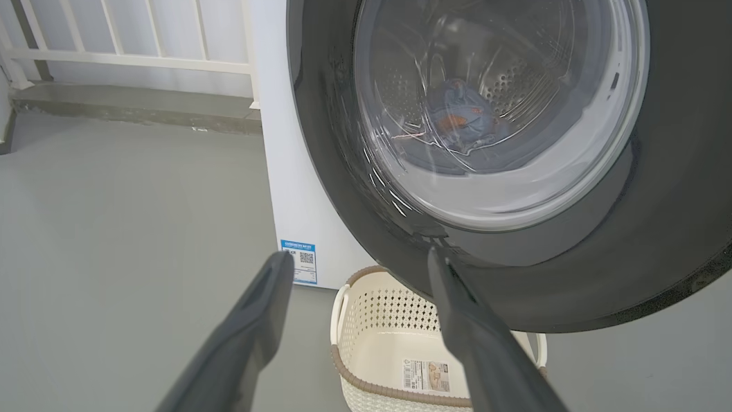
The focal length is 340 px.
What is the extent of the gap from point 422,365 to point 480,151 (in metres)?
0.355

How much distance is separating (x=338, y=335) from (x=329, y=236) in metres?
0.176

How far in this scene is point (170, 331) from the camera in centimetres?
58.2

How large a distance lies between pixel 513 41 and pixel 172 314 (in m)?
0.703

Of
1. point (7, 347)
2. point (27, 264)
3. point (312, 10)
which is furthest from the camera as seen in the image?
point (27, 264)

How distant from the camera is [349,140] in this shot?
0.454 metres

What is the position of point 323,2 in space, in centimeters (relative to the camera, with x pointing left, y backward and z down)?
(4.8, -36.7, -22.4)

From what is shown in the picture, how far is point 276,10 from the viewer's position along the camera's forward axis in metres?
0.395

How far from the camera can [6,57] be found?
3.974 feet

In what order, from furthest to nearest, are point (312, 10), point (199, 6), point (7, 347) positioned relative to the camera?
1. point (199, 6)
2. point (7, 347)
3. point (312, 10)

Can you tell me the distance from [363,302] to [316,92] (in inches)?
13.58

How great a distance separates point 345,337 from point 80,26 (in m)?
1.420

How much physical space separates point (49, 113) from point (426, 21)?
1.555 meters

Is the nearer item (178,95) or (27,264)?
(27,264)

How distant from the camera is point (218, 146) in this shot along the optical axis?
1.128 metres

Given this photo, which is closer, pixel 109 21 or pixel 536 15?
pixel 536 15

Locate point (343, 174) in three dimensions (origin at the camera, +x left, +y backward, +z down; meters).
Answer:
(0.030, -0.459, -0.041)

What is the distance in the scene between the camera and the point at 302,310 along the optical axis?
64.0cm

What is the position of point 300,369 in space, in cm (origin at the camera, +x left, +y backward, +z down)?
(10.5, -54.4, 26.1)

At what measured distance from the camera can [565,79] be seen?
1.406ft

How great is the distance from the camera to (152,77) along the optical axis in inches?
48.97

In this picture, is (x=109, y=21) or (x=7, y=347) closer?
(x=7, y=347)

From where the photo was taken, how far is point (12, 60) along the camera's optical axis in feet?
4.037
